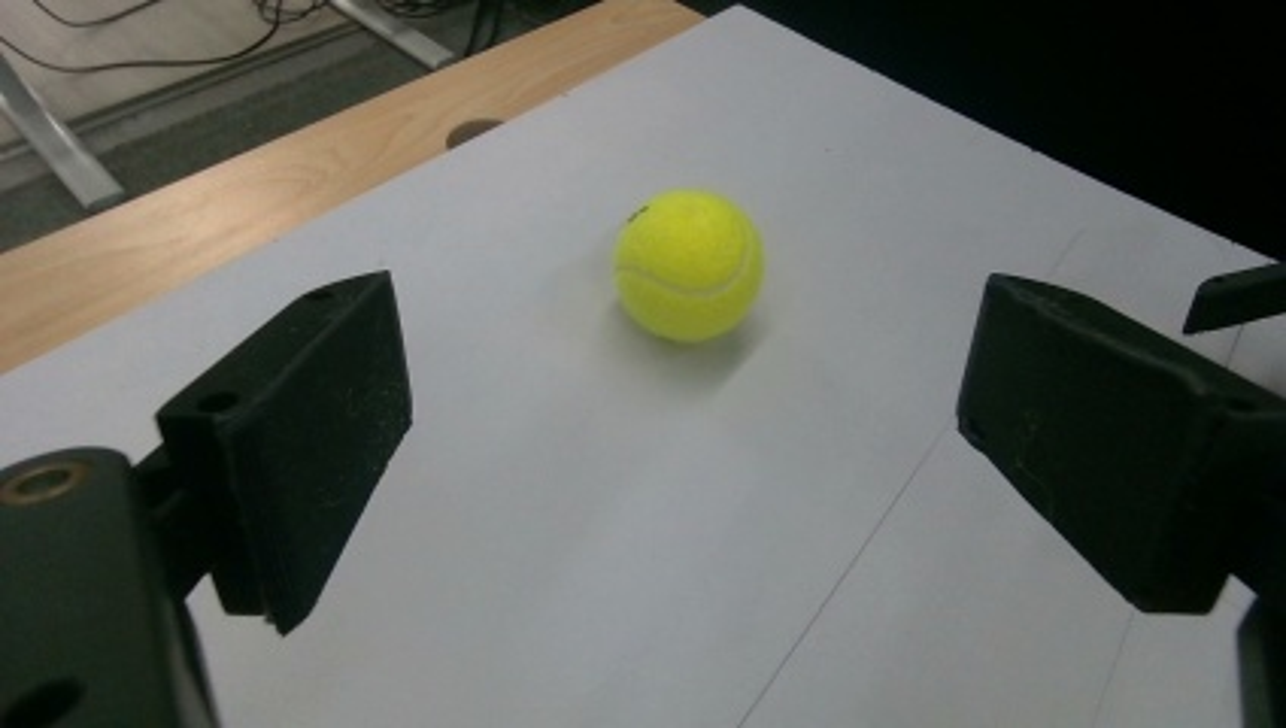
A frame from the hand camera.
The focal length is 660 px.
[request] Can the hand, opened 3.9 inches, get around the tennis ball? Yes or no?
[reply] Yes.
